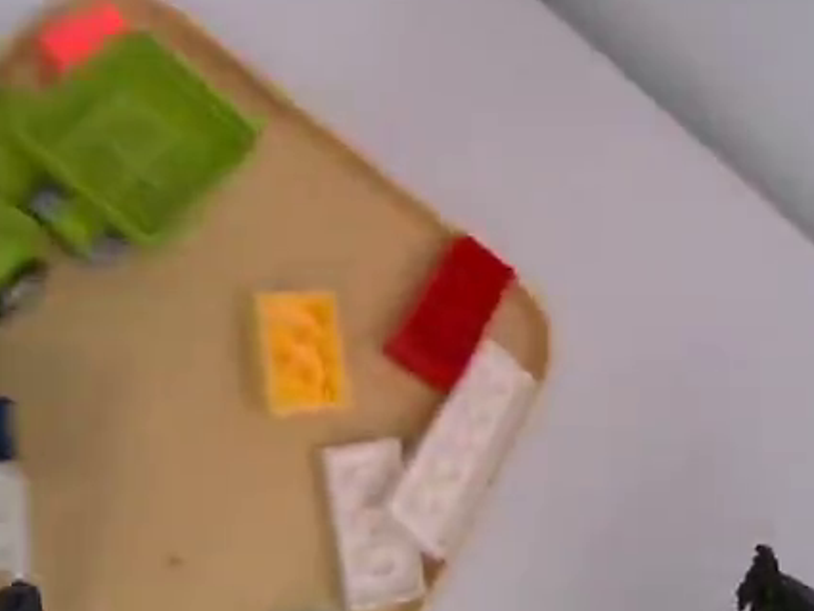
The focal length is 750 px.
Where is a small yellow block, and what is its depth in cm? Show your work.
Position in the image: (299, 336)
Edges: (294, 291), (309, 411)
Apparent size = √((309 - 294)² + (411 - 291)²) = 121 px
Actual size ≈ 4.9 cm
Depth = focal length · actual size / apparent size = 750 · 4.9 / 121 = 30.4 cm
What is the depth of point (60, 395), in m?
0.285
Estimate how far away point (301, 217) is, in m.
0.340
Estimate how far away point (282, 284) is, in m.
0.329
